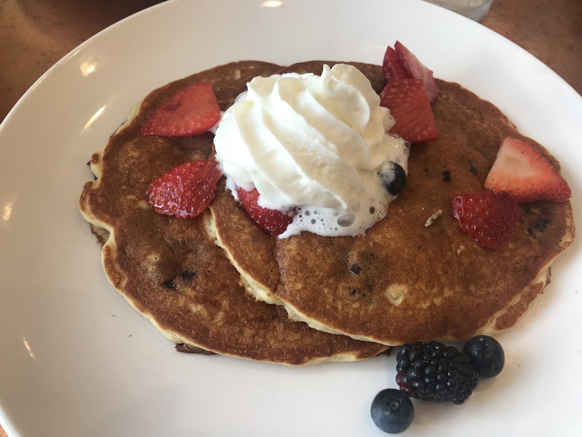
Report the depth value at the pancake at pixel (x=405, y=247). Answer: approximately 20.0 centimetres
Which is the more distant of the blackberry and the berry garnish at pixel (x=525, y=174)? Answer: the berry garnish
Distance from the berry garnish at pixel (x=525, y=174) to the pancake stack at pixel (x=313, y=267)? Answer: approximately 9.0 centimetres
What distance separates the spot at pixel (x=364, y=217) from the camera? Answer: approximately 20.4 centimetres
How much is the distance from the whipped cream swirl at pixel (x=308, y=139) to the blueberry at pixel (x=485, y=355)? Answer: approximately 9.2 centimetres
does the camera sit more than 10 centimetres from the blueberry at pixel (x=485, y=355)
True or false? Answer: true
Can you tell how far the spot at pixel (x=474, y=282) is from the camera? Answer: approximately 20.2 centimetres
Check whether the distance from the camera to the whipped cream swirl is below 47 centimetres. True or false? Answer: true
